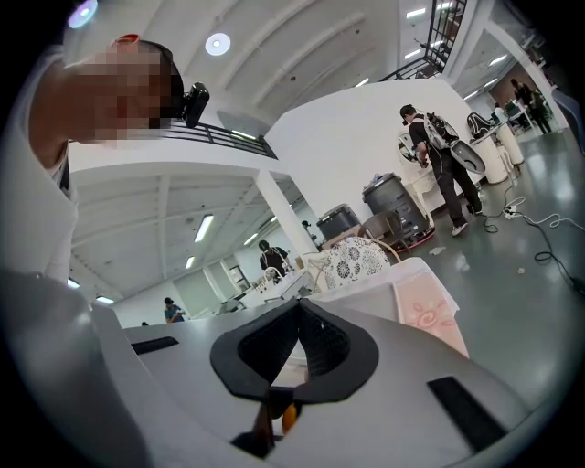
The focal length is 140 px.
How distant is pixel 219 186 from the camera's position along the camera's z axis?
2.340 meters

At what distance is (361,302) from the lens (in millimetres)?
344

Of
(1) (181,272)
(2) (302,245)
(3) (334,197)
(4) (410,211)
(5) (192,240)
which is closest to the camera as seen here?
(4) (410,211)

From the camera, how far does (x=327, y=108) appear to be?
7.222 ft

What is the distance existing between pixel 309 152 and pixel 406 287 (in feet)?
9.799

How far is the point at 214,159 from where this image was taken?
5.009 feet

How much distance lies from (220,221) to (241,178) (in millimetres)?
1641

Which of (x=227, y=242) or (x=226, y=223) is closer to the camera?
(x=226, y=223)

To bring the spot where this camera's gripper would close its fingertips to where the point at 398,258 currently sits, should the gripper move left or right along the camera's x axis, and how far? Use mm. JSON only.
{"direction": "right", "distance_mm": 464}

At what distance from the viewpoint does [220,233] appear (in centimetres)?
423.7

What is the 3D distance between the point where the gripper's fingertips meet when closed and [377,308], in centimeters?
29.8

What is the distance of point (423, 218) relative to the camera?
1408 millimetres

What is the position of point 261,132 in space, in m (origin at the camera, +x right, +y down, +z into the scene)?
(-1.305, -3.869, 4.506)

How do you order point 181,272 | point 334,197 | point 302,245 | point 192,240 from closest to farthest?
1. point 302,245
2. point 334,197
3. point 192,240
4. point 181,272

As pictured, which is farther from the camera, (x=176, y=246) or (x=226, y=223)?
(x=226, y=223)

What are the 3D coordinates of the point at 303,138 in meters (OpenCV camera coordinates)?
(0.148, -2.038, 2.624)

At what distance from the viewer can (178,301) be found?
3.807 meters

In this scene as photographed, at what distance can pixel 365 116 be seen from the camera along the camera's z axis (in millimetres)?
1937

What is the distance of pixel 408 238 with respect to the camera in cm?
156.4

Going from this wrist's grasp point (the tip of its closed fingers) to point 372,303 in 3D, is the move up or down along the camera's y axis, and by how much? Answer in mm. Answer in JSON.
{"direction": "down", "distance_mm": 129}

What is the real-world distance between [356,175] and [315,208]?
103.3 cm

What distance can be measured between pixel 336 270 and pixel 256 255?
5483 millimetres

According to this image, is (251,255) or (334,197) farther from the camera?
(251,255)

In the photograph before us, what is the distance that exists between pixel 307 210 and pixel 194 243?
415.5cm

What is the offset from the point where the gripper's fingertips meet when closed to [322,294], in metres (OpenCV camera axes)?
(0.120, 0.212, 0.457)

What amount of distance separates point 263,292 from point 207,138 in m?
4.344

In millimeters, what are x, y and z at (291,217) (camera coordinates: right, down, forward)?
(-79, -262, 2201)
